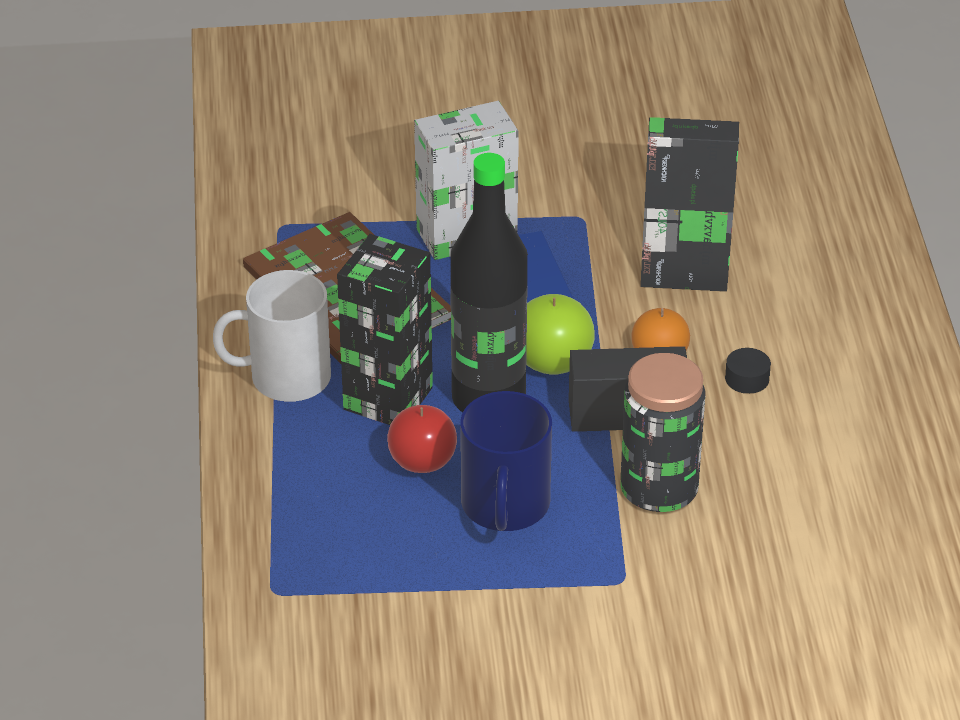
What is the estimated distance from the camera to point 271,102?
3154mm

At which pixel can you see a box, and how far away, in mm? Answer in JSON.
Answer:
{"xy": [689, 203], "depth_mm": 2825}

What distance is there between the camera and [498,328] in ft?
8.764

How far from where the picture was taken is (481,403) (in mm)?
2628

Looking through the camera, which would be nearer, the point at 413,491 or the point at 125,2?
the point at 413,491

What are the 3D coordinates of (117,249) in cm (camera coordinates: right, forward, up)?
(-52.2, 390.7, 15.9)

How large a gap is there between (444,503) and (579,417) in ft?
0.558

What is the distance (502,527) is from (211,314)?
0.470 meters

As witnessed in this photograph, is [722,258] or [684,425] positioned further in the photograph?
[722,258]

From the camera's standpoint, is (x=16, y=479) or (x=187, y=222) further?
(x=187, y=222)

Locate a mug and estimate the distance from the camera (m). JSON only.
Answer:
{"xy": [506, 460], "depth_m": 2.572}

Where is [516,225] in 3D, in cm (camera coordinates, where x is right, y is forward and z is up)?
(4.0, 295.1, 14.6)

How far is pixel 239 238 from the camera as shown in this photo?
2969 mm

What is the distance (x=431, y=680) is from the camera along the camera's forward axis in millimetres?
2494

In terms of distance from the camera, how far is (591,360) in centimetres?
271.3

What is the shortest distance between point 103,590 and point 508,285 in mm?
986

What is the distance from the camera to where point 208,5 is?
4.364 metres

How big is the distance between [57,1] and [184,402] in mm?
991

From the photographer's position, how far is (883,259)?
294.2 cm
